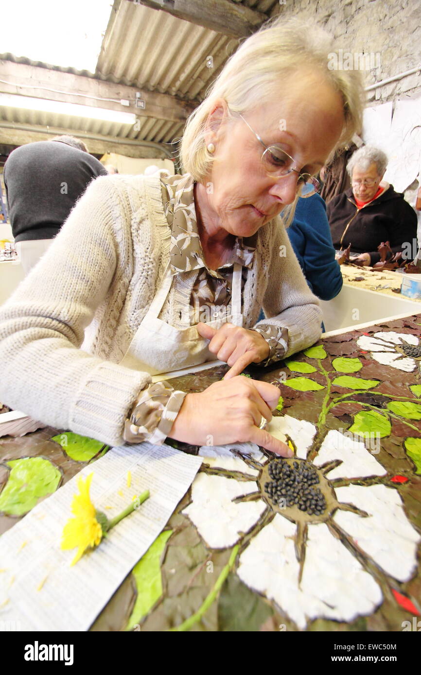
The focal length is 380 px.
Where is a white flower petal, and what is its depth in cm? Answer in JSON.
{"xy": [320, 575], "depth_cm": 30.4}
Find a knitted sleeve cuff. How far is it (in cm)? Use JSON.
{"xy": [106, 401], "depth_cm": 39.5}
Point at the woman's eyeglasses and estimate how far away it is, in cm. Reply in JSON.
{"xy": [284, 167], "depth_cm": 47.9}
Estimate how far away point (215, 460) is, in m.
0.40
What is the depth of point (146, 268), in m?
0.54
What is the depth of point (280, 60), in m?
0.47
